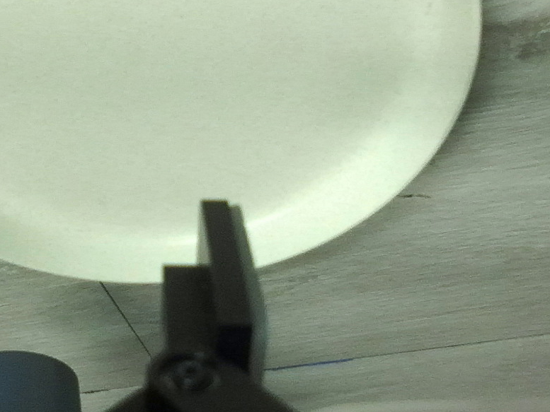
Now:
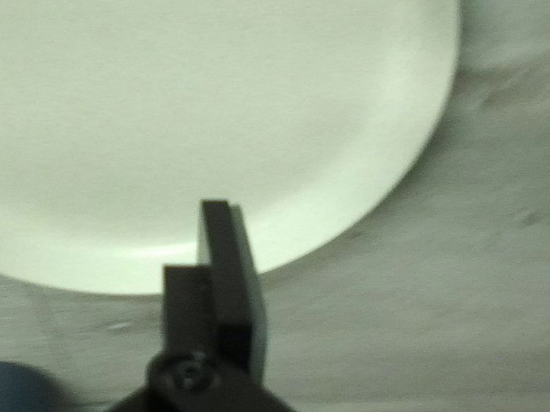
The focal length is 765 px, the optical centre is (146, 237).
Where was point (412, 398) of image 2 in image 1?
[490, 346]
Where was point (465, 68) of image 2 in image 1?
[494, 23]
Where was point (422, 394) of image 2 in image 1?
[501, 341]
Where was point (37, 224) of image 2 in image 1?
[90, 224]
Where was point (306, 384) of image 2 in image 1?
[385, 339]
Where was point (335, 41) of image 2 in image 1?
[355, 14]
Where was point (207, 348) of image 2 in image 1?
on the gripper
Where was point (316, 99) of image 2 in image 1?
[345, 72]
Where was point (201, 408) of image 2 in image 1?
on the gripper
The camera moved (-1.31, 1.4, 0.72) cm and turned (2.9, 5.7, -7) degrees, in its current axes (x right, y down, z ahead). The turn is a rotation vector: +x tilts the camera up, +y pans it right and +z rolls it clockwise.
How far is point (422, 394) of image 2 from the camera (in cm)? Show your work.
Match in image 1: (501, 341)
Lens distortion: small
Without the rotation = (501, 341) rotated by (-2.9, -5.7, 7) degrees = (398, 413)
Shift in x = 398 - 422 = -24 px
Pixels from centre = 398 - 146 = 252 px
Depth = (focal length * move right - pixels from centre * move ahead) / shift = (765 * (-1.31) - 252 * 0.72) / (-24) = (-1002.15 - 181.44) / (-24) = -1183.59 / (-24) = 49.3 cm
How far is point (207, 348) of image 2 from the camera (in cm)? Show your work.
Match in image 1: it moves with the camera, so can't triangulate
Estimated depth: about 11.2 cm
